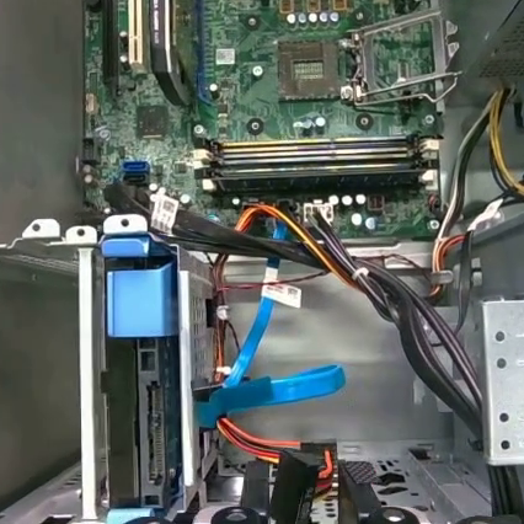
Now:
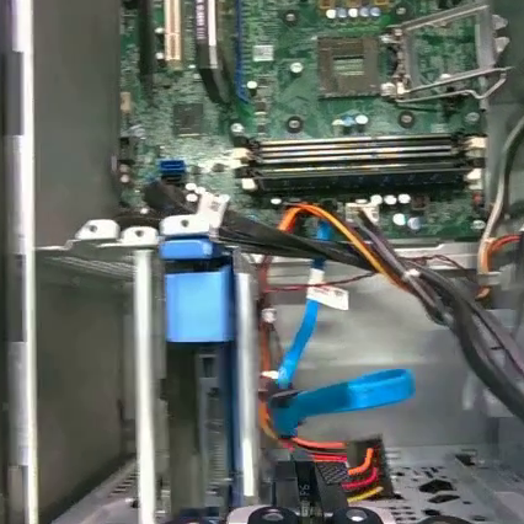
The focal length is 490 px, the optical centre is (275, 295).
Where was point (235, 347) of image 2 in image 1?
[177, 342]
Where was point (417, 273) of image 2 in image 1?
[366, 271]
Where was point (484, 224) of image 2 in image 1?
[438, 224]
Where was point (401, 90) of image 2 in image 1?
[359, 93]
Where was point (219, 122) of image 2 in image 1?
[182, 124]
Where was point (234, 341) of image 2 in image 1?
[176, 336]
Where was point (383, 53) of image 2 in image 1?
[342, 57]
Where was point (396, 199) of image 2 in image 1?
[353, 200]
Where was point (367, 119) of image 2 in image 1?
[325, 122]
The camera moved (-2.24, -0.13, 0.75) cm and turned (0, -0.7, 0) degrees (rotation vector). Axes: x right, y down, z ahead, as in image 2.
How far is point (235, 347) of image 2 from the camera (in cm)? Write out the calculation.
In image 1: (177, 342)
Lens distortion: small
Without the rotation = (177, 342) rotated by (0, 0.7, 0) degrees = (183, 342)
Parallax in x = 183 - 235 = -52 px
Pixels from centre = 183 - 275 = -92 px
Depth = (focal length · move right - pixels from centre · move ahead) / parallax = (490 · (-2.24) - (-92) · 0.75) / (-52) = (-1097.6 - (-69)) / (-52) = -1028.6 / (-52) = 19.8 cm
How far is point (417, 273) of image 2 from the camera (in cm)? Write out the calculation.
In image 1: (366, 271)
Lens distortion: small
Without the rotation = (366, 271) rotated by (0, 0.7, 0) degrees = (372, 271)
Parallax in x = 372 - 417 = -45 px
Pixels from centre = 372 - 275 = 97 px
Depth = (focal length · move right - pixels from centre · move ahead) / parallax = (490 · (-2.24) - 97 · 0.75) / (-45) = (-1097.6 - 72.75) / (-45) = -1170.35 / (-45) = 26.0 cm
